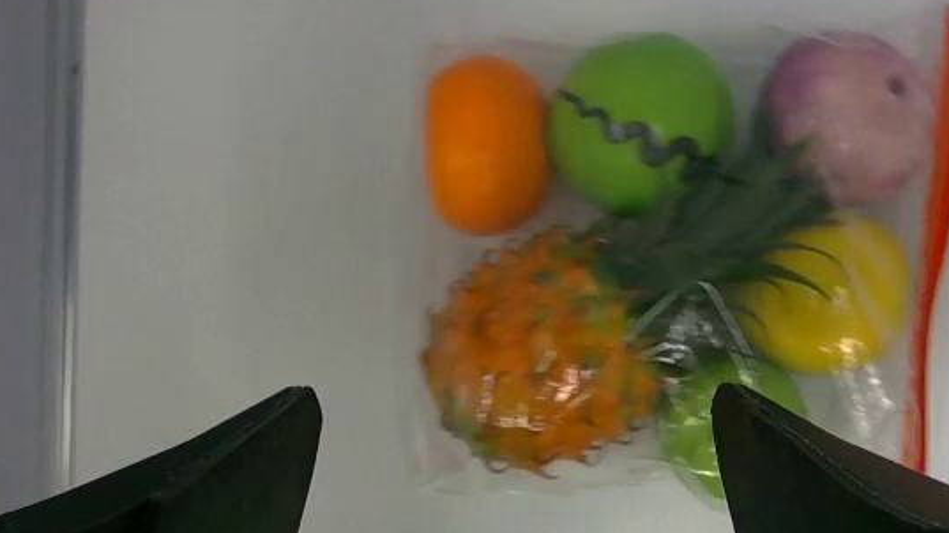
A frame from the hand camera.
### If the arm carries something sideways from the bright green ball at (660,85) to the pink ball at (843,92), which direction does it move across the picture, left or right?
Right

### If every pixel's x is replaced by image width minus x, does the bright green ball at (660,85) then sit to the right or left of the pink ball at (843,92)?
Right

